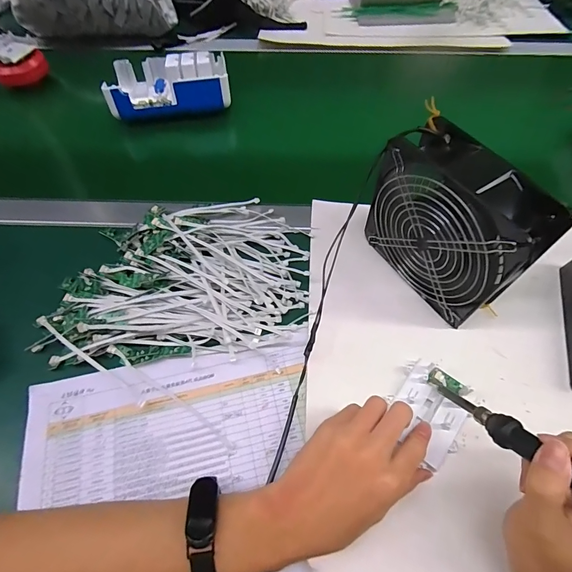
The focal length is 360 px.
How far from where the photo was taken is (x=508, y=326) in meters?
0.39

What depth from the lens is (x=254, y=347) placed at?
1.179 feet

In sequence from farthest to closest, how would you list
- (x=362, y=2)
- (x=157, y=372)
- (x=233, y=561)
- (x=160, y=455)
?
1. (x=362, y=2)
2. (x=157, y=372)
3. (x=160, y=455)
4. (x=233, y=561)

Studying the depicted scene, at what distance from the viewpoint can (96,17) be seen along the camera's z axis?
24.44 inches

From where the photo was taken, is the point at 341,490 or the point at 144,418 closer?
the point at 341,490

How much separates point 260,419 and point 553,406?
273 millimetres

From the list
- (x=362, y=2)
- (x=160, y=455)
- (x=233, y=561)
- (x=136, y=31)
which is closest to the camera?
(x=233, y=561)

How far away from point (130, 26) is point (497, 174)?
0.69 metres

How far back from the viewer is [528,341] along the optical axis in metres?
0.37

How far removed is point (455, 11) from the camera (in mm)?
706

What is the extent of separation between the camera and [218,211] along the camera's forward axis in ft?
1.46

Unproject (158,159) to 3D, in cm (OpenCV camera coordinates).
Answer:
(-20.8, -20.6, 57.8)

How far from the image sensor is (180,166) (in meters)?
0.60

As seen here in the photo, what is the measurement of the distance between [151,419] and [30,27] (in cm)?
73.1

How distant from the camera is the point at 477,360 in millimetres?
360

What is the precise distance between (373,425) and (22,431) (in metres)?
0.31

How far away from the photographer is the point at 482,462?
31.2cm

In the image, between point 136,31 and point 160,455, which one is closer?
point 160,455

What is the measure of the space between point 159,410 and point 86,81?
2.072 feet

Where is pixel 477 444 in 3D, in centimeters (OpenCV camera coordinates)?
(17.1, 14.1, 31.7)

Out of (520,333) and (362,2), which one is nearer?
(520,333)

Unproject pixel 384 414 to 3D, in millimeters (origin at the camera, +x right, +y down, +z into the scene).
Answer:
(77, 100, 278)

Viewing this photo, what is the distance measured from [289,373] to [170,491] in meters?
0.14
